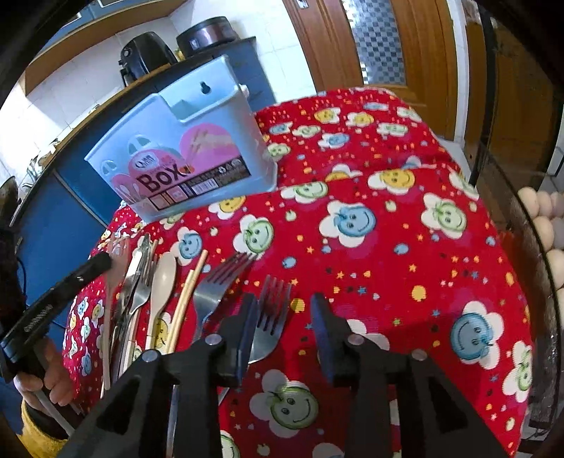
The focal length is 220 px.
### the beige spoon at pixel x=161, y=285 vs the steel fork at pixel x=272, y=317, which is further away
The beige spoon

### camera to pixel x=305, y=351 distance pls
I need it in inches. A rough figure will do.
Roughly 4 in

### Which is the closer of the two, pixel x=171, y=163 or pixel x=279, y=299?
Pixel x=279, y=299

### the depth at pixel x=166, y=219? I need it in inches. A rough figure will do.
Roughly 9 in

### What's the as-the-crow-flies distance from pixel x=279, y=299 to the beige spoon at pixel x=161, y=285? I need it in inches. A rough figure will do.
Roughly 4 in

